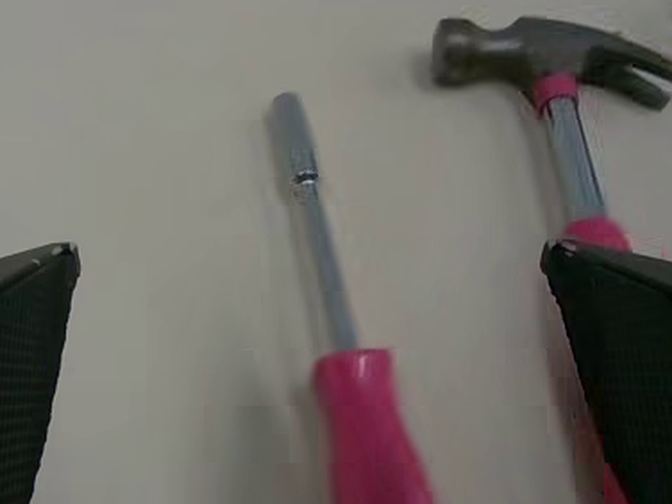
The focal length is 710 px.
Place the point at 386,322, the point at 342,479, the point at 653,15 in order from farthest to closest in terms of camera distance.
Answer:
the point at 653,15
the point at 386,322
the point at 342,479

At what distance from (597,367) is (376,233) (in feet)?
0.34

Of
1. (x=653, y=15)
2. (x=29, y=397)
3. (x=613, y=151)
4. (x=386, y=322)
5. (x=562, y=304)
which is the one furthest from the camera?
(x=653, y=15)

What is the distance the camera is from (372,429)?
0.505 ft

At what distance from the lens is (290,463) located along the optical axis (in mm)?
161

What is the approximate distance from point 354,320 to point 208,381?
3.9 centimetres

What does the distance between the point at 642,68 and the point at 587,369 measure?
0.504ft

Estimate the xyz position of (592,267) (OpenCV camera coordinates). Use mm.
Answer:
(33, 2, 96)

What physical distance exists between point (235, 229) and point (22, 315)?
116 millimetres

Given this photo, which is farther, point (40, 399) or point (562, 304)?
point (562, 304)

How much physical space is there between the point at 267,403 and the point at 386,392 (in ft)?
0.09

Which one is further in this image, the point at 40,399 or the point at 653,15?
the point at 653,15

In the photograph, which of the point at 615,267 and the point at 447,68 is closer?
the point at 615,267

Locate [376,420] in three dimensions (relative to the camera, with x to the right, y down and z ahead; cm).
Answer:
(0.8, 3.6, 15.5)

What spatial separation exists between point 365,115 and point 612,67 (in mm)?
77

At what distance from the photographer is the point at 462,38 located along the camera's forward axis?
0.22 metres

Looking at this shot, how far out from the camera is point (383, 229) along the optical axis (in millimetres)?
196

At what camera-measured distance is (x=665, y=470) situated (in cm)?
8.0

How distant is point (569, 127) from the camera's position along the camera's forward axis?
21.2 cm

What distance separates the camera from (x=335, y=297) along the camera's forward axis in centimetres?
18.4

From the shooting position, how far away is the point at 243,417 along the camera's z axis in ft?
0.54

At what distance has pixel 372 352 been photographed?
168mm

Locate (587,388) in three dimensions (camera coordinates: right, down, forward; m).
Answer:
(0.033, 0.018, 0.098)
